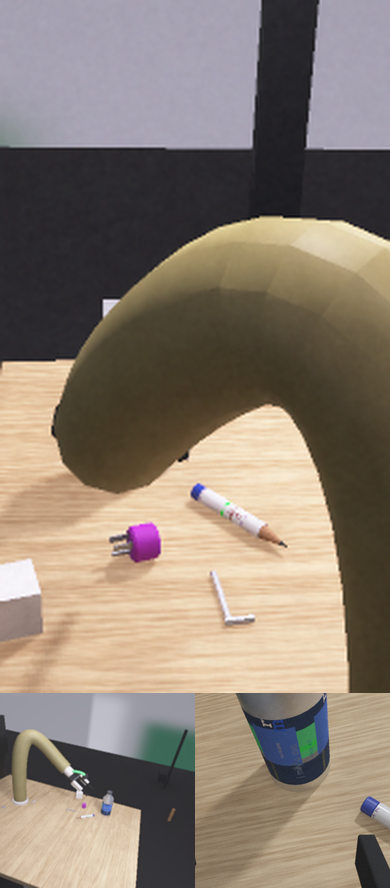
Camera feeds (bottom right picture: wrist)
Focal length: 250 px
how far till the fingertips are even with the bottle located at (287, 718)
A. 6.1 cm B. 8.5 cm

B.

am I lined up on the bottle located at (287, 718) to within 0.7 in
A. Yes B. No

B.

